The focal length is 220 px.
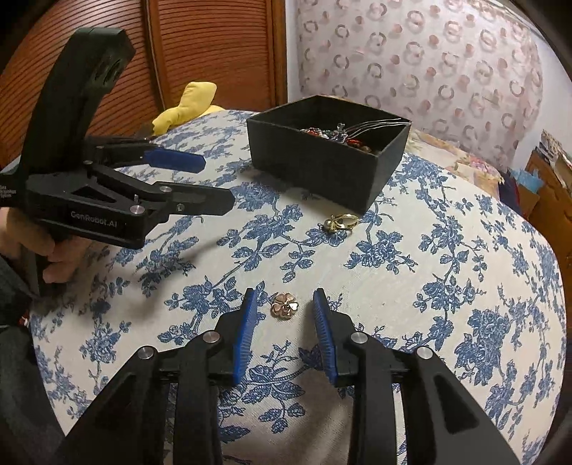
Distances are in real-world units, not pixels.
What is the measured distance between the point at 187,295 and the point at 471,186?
333 millimetres

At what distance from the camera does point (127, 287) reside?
0.14 meters

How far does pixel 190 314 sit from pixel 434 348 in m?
0.16

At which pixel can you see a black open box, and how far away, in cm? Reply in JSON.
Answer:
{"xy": [322, 161], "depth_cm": 16.2}

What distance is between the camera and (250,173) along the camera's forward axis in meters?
0.22

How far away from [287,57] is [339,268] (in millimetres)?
2355

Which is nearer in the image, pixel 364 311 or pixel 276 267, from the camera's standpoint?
pixel 364 311

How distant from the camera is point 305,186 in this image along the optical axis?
0.20 metres

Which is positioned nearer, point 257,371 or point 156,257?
point 257,371

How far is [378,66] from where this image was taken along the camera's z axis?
4.325 ft

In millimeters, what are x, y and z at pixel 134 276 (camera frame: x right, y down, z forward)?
(-120, 28, 145)

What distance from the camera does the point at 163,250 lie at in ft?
0.53

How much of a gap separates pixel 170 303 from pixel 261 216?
9.8 cm

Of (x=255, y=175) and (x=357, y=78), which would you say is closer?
(x=255, y=175)

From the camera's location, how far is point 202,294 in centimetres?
13.6

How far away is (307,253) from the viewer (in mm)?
153

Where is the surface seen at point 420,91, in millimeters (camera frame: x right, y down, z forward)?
(1135, -1263, 1260)

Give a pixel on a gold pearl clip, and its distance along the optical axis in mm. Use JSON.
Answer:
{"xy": [340, 223], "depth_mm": 170}

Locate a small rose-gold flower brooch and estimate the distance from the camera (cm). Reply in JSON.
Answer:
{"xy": [284, 305], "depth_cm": 12.6}

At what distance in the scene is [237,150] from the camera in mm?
259
